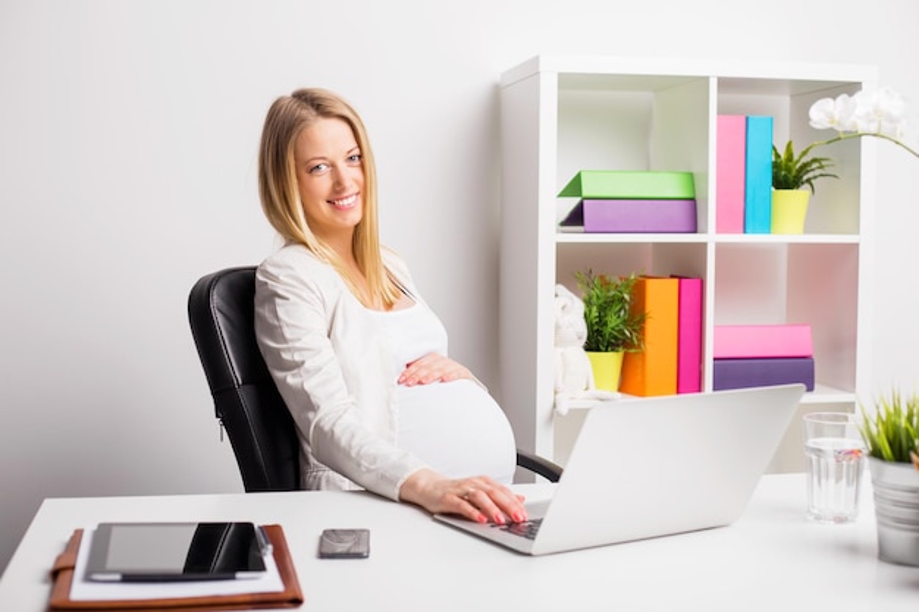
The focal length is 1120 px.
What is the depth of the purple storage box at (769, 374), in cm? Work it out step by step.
Edges: (713, 374), (814, 374)
True size ~ 26.1 cm
Apparent size = 814 - 713 = 101 px
Distance = focal length * true size / apparent size = 1120 * 26.1 / 101 = 289.4 cm
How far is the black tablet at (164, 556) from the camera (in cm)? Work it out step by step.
Edges: (88, 552), (265, 551)
True size ~ 19.1 cm
Apparent size = sqrt((265 - 88)**2 + (552 - 551)**2) = 177 px
Distance = focal length * true size / apparent size = 1120 * 19.1 / 177 = 120.9 cm
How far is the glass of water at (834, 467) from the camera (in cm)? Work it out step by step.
Edges: (835, 412), (837, 523)
True size ~ 14.2 cm
Apparent size = sqrt((837 - 835)**2 + (523 - 412)**2) = 111 px
Distance = focal length * true size / apparent size = 1120 * 14.2 / 111 = 143.3 cm
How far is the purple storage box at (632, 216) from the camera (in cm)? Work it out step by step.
Edges: (581, 216), (696, 216)
True size ~ 28.4 cm
Apparent size = 696 - 581 = 115 px
Distance = focal length * true size / apparent size = 1120 * 28.4 / 115 = 276.6 cm
